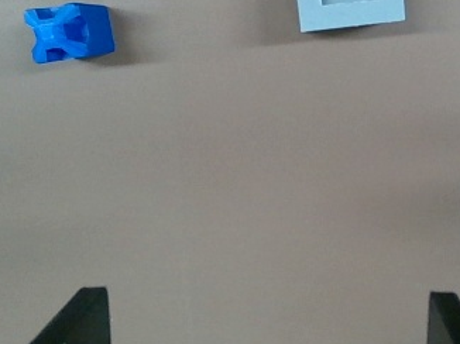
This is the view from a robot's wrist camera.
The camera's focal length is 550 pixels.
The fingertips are 40 cm off the table.
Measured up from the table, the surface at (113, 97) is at 0 cm.
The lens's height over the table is 54 cm.
